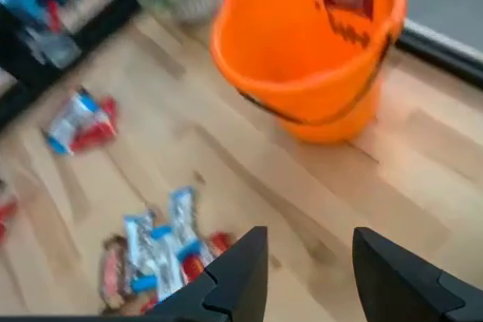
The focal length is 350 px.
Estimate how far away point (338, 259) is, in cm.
32.9
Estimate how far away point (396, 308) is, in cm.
7.6
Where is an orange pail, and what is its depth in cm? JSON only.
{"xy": [299, 49], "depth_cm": 39.6}
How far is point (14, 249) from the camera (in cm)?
46.1
